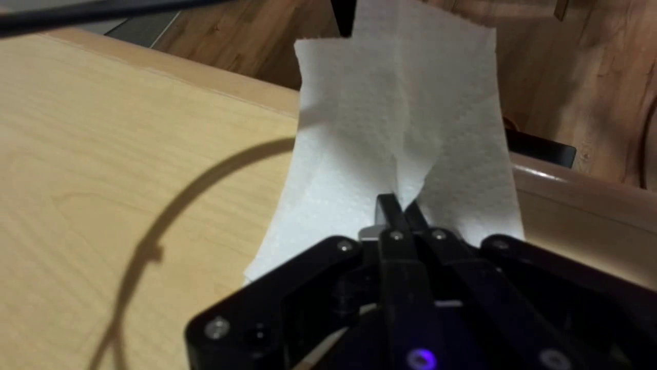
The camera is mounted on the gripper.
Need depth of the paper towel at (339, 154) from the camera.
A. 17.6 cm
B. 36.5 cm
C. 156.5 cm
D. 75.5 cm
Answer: A
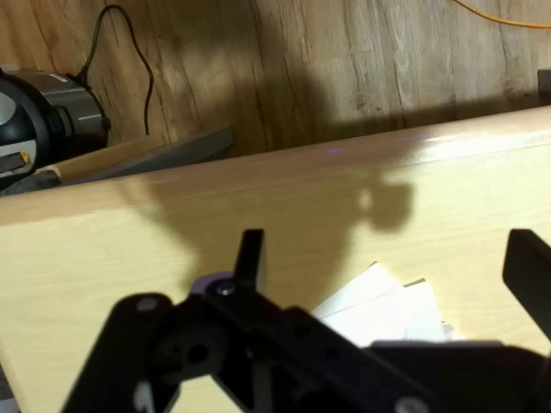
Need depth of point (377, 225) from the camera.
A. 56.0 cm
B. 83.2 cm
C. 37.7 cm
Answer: C
